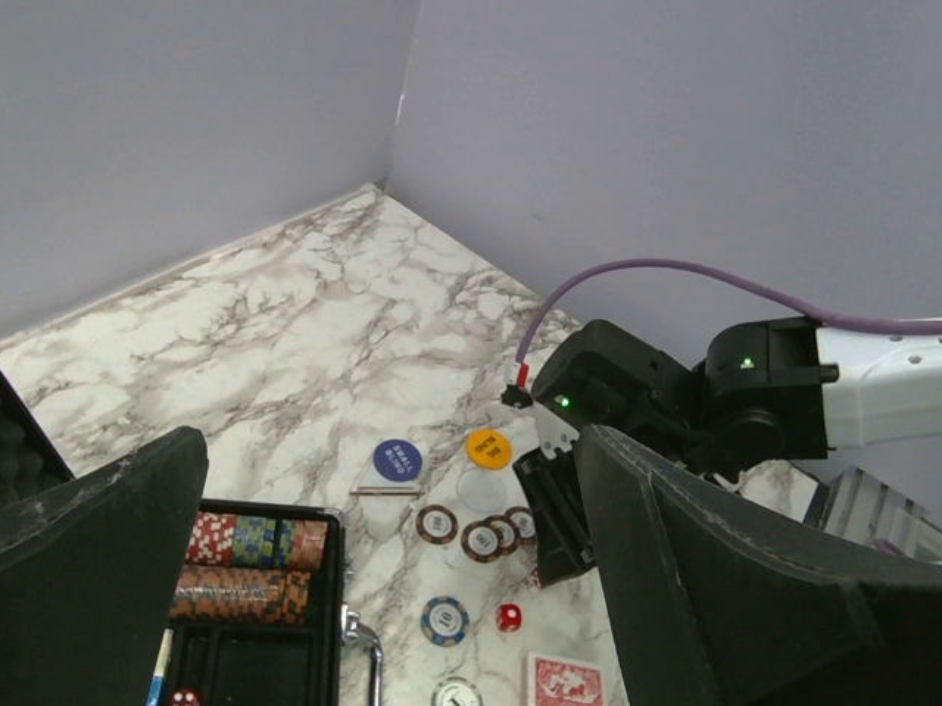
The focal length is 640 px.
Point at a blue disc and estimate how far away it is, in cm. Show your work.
Location: (399, 462)
Edge pixels: (374, 461), (421, 461)
Apparent size = 421 − 374 = 47 px
Actual size ≈ 4.6 cm
Depth = focal length × actual size / apparent size = 640 × 4.6 / 47 = 62.6 cm
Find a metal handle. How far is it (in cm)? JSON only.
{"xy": [356, 633], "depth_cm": 48.3}
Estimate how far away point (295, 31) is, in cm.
69.2
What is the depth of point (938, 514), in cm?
72.3
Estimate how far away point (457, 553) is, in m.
0.57
